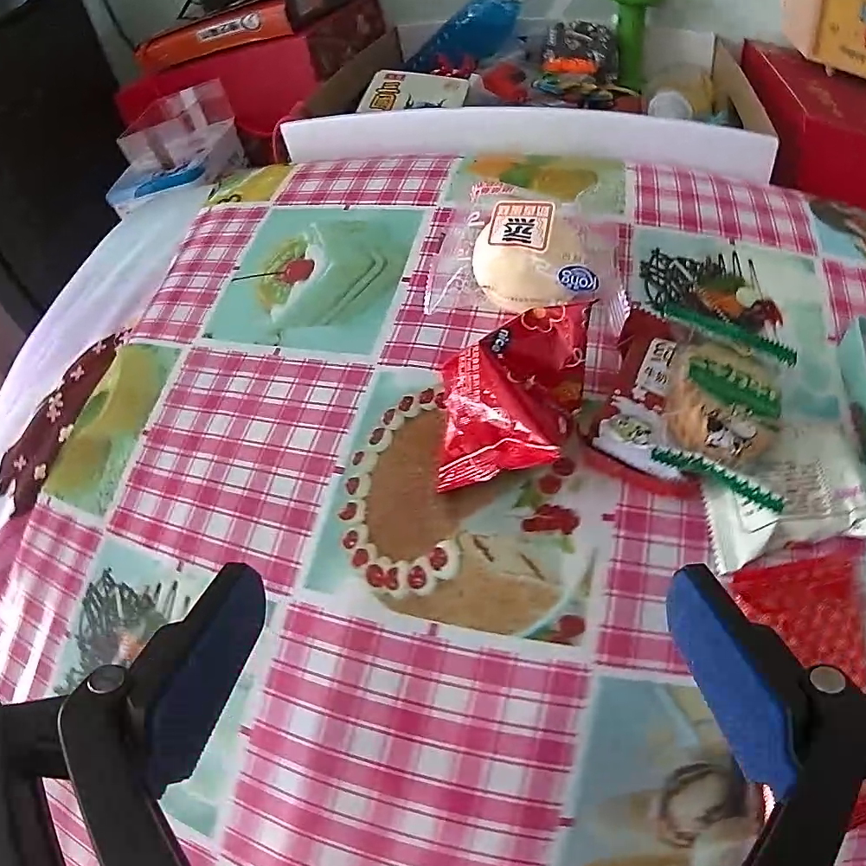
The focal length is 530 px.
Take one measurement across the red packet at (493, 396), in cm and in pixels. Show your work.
Actual size ≈ 5.6 cm
Endpoints: (445, 394), (580, 401)
Size in pixels = √((580 − 445)² + (401 − 394)²) = 135 px
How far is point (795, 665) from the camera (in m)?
0.07
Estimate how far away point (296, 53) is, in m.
0.43
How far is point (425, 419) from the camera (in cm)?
24.8
